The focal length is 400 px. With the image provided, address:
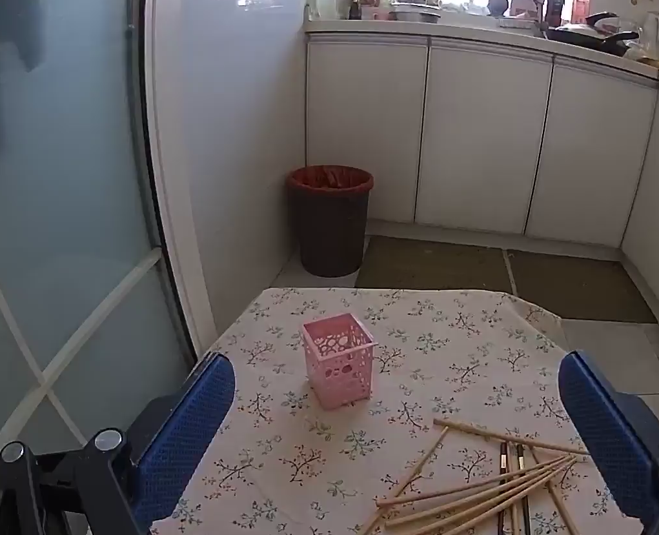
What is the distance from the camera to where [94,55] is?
328 millimetres

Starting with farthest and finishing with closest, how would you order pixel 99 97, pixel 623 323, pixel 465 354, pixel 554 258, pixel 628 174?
pixel 554 258, pixel 628 174, pixel 623 323, pixel 465 354, pixel 99 97

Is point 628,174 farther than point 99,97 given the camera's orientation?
Yes

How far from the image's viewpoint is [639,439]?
0.059m

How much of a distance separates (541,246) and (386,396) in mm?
1087

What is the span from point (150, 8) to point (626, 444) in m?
0.539

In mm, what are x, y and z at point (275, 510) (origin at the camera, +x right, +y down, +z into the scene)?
(-71, 271, 385)

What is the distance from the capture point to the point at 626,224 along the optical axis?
1159 mm

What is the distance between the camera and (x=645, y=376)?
784mm

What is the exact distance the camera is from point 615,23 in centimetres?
101.3

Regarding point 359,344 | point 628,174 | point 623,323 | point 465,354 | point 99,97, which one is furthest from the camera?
point 628,174

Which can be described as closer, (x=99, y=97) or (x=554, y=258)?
(x=99, y=97)

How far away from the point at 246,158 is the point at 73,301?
2.222 feet

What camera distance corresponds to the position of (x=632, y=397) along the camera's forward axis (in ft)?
0.238

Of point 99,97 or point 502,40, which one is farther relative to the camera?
point 502,40

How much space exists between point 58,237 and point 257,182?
2.436 feet

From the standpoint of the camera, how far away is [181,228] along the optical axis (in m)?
0.546

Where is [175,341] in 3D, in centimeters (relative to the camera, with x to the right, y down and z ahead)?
(-23.9, 11.3, 57.7)

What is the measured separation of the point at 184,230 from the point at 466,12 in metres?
1.610

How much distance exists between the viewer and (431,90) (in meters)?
1.141

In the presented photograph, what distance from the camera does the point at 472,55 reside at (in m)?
1.047

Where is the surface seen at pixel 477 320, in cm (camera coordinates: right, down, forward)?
(25.2, 9.3, 64.7)

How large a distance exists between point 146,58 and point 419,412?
565 mm
